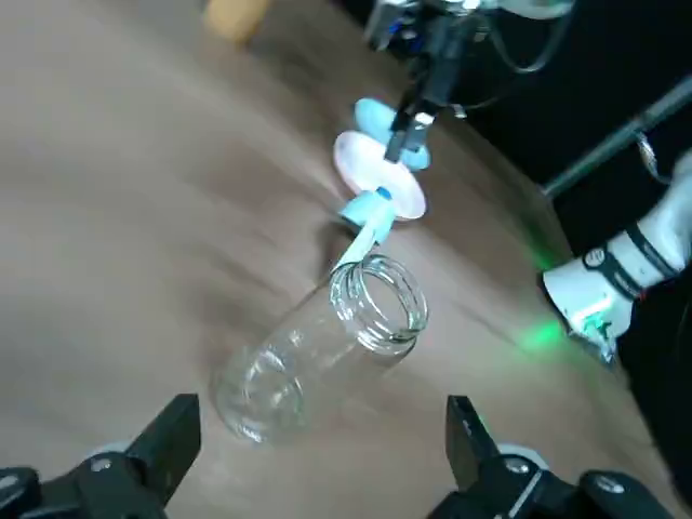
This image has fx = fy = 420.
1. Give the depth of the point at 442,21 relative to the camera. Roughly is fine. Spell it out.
forty-eight centimetres
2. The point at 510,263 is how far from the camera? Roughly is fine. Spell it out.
eighty-seven centimetres
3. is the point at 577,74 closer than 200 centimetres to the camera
yes
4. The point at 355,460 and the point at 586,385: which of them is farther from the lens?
the point at 586,385
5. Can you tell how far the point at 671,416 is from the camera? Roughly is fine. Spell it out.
seventy-nine centimetres
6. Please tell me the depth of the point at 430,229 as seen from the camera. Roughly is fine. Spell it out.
seventy-three centimetres
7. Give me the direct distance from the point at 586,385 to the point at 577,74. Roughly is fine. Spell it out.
ninety-one centimetres
